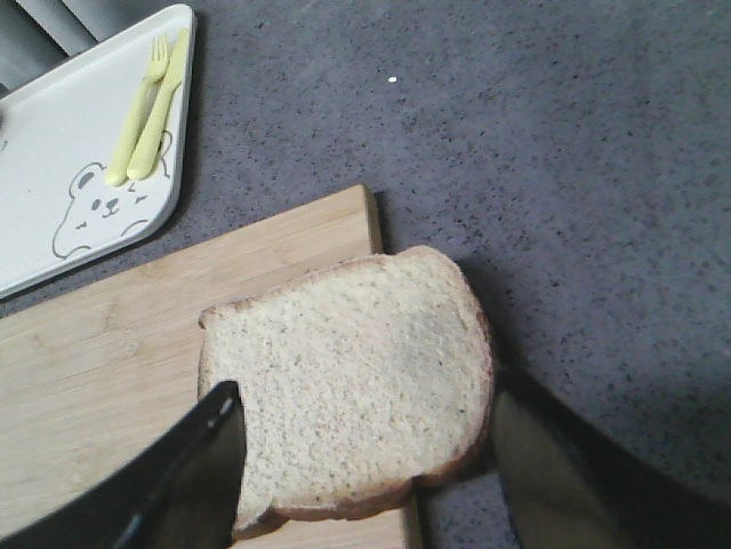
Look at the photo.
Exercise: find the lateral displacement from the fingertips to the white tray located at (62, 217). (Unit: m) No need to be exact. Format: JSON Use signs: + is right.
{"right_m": -0.24}
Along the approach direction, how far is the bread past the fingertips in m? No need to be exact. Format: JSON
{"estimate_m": 0.11}
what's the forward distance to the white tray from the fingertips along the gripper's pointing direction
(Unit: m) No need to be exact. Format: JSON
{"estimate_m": 0.33}
